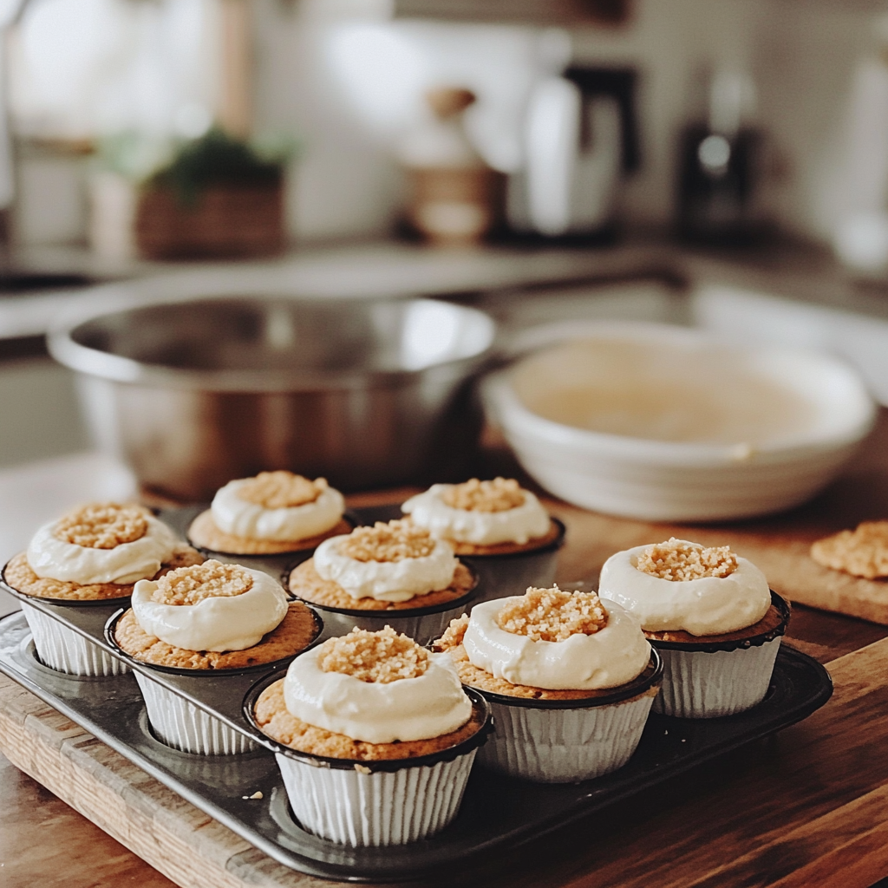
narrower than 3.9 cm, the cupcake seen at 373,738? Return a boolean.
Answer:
false
